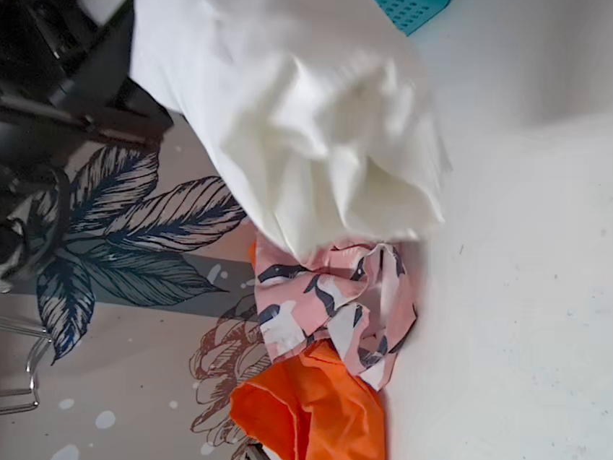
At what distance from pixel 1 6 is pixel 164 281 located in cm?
54.8

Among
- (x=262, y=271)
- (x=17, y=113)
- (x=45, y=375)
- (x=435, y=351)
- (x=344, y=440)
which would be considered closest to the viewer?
(x=17, y=113)

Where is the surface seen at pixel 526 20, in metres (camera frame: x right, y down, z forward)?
(0.164, -0.147, 0.342)

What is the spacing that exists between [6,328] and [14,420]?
111 millimetres

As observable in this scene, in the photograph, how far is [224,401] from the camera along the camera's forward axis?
0.79m

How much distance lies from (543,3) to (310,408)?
1.281 ft

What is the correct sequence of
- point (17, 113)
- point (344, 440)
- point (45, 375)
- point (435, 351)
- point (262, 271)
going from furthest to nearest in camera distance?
point (45, 375) → point (262, 271) → point (344, 440) → point (435, 351) → point (17, 113)

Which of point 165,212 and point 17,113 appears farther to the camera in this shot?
point 165,212

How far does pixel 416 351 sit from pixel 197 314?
1.502 ft

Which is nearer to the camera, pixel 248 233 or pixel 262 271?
pixel 262 271

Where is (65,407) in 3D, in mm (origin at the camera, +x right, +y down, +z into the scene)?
(-298, 221, 744)

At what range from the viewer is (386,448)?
41.3 cm

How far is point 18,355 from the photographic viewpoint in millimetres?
729

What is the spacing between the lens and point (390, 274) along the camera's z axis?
406 mm

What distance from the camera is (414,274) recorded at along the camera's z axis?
42.4 centimetres

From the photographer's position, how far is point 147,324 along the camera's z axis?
0.77 meters

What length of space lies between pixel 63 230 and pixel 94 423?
244mm

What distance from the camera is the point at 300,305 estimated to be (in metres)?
0.51

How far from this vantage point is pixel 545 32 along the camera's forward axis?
1.048ft

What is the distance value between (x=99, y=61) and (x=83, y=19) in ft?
0.06

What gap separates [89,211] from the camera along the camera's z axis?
2.468 ft

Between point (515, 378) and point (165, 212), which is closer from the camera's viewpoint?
point (515, 378)

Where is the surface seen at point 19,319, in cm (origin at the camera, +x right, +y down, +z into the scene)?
(-33.6, 10.8, 73.0)
